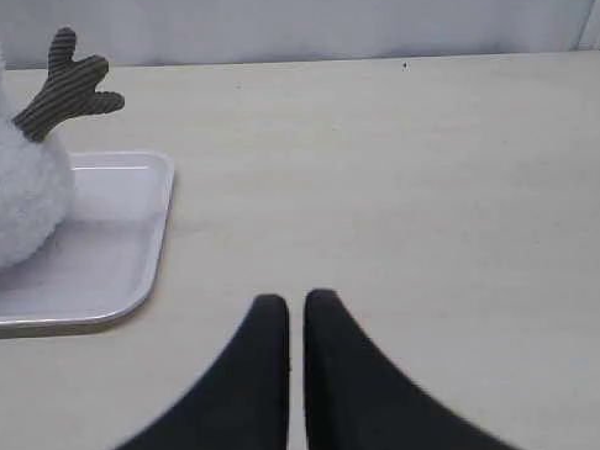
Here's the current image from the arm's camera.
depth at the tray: 39.7 cm
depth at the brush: no brush in view
